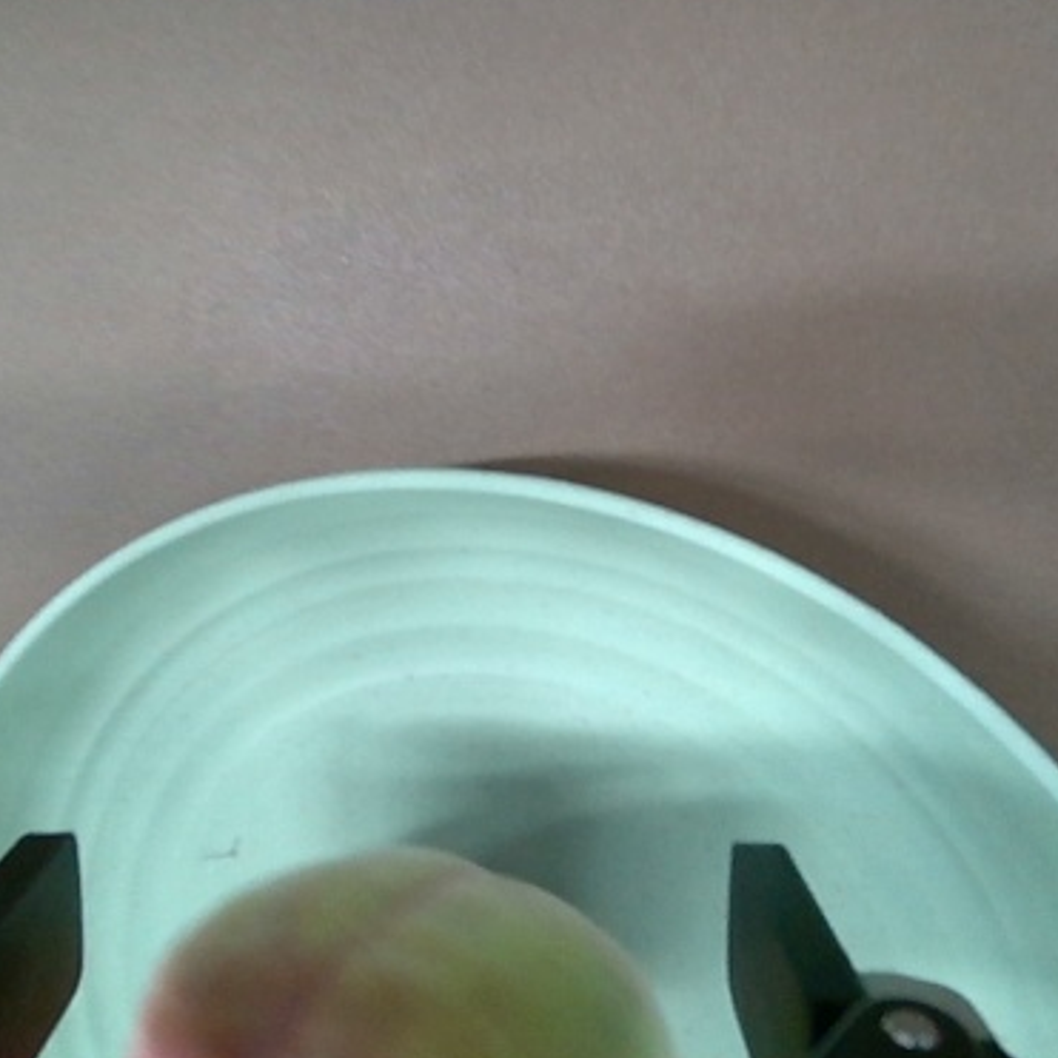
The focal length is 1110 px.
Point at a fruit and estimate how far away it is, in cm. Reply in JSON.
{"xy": [397, 993], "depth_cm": 13.7}
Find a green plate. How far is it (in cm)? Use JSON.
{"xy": [568, 685], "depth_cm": 18.8}
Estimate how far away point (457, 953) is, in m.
0.142
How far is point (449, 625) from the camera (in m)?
0.191
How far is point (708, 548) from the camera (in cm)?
15.9
